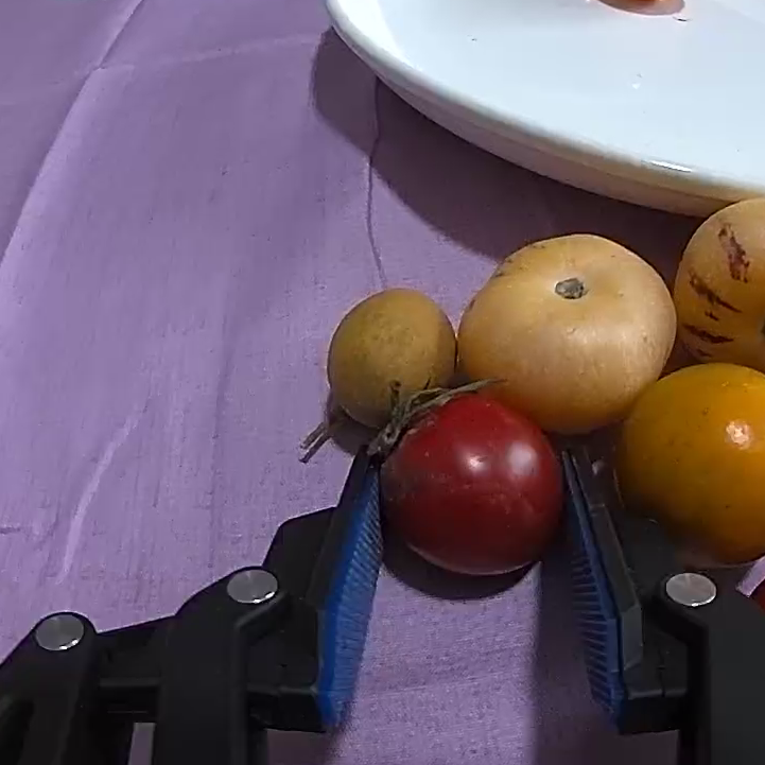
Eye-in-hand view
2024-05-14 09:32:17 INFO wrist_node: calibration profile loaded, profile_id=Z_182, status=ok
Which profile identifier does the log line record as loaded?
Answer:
Z_182
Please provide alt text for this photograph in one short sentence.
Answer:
A robotic gripper with blue-lined jaws surrounds a round red fruit on a purple cloth.
What gripper opening do I need for the object at (x=471, y=483)? [centimeters] Roughly is fine.
Answer:
roughly 3cm
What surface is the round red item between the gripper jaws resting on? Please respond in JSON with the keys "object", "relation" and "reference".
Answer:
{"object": "round red item", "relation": "on", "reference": "purple cloth"}
What is the depth value of the object at (x=471, y=483)? [centimeters] Roughly is fine.
Answer:
roughly 10cm
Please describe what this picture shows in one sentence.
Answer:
A black gripper with blue inner pads is positioned around a red, round fruit or vegetable beside several yellow and orange ones on a purple cloth, with part of a white dish visible at the top.
